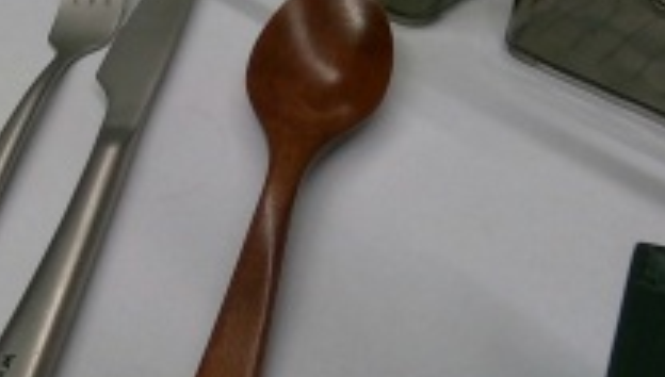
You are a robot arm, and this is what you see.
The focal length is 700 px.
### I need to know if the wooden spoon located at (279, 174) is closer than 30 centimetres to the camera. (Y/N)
Y

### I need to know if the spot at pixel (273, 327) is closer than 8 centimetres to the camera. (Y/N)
N

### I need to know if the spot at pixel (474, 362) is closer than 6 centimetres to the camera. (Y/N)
N

